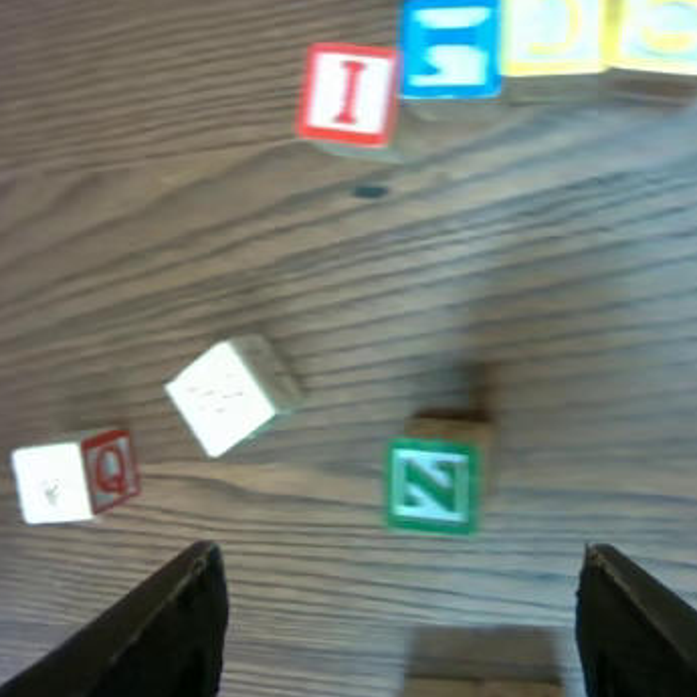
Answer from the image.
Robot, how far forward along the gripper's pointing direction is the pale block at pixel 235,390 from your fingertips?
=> The pale block at pixel 235,390 is 4.8 inches ahead.
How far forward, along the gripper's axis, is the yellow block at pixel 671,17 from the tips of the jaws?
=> Looks like 4.9 inches.
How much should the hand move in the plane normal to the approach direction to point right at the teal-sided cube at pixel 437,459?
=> The gripper should go 0.5 inches to the right and 1.9 inches down.
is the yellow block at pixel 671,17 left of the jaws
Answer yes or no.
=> No.
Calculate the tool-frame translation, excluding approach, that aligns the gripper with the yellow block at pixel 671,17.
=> To center the yellow block at pixel 671,17 on the tool axis, the gripper moves 2.9 inches to the right and 3.0 inches up.
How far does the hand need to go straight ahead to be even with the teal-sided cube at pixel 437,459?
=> Looks like 3.9 inches.
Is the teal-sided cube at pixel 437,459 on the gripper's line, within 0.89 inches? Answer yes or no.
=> No.
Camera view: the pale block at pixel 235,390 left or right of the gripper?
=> Going by the photo, left.
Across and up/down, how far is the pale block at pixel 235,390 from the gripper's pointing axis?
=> The alignment correction needed for the pale block at pixel 235,390 in the gripper's frame is 2.2 inches to the left and 1.4 inches down.
